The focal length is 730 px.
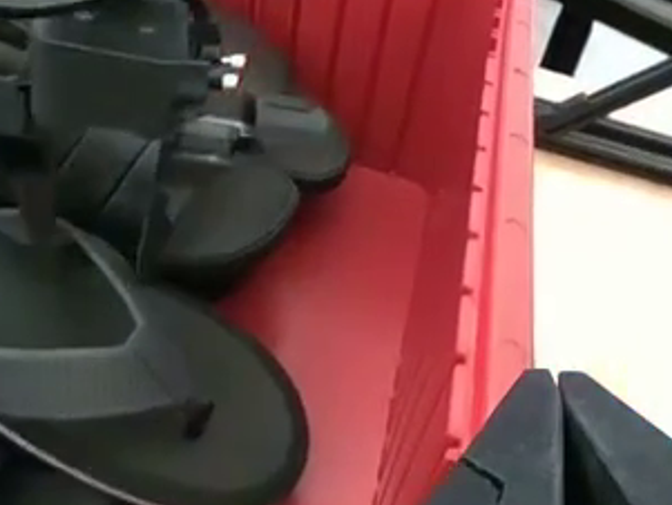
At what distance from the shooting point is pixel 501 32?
418mm

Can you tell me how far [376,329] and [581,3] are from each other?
67.9 centimetres

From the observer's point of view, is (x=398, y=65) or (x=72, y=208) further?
(x=398, y=65)

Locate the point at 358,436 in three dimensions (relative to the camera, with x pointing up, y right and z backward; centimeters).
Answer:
(-11.1, 1.5, -44.0)

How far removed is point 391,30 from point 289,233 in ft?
0.55

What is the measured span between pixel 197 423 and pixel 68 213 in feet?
0.41

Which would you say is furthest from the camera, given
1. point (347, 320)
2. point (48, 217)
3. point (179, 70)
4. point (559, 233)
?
point (559, 233)

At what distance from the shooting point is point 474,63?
0.50 metres

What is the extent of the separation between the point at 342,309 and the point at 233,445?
0.530 ft

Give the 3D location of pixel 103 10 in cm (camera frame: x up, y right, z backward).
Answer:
(9.2, -8.5, -29.9)

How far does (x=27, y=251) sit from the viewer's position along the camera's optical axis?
0.38 metres

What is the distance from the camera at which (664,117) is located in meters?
0.80

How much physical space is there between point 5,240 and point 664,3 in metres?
0.87

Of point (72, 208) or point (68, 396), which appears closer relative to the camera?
point (68, 396)

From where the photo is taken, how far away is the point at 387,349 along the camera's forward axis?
0.49 meters

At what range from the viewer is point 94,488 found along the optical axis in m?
0.37

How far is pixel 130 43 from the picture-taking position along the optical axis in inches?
11.79

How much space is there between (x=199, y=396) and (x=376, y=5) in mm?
309

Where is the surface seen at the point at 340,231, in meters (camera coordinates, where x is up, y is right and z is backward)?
(0.016, 0.006, -0.567)

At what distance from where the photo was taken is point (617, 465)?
69 millimetres

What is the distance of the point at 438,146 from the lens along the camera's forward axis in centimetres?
57.6

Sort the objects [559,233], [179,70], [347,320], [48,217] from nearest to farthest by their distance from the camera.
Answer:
[179,70], [48,217], [347,320], [559,233]
